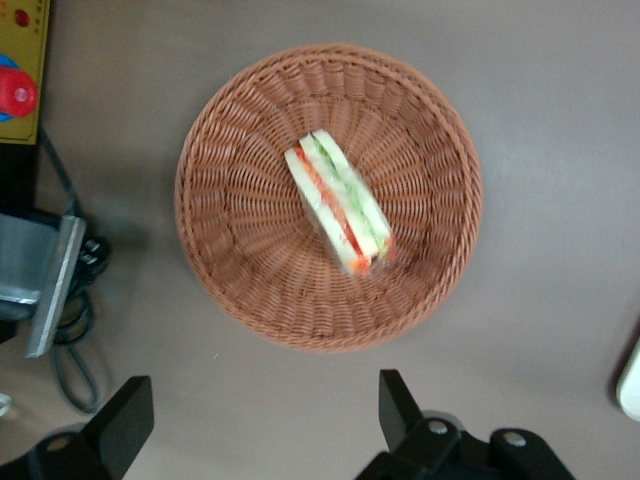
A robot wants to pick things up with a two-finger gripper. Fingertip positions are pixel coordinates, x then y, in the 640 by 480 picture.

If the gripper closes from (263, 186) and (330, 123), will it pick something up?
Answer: No

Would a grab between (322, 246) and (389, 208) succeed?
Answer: Yes

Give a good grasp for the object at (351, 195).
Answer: [[315, 259], [392, 187]]

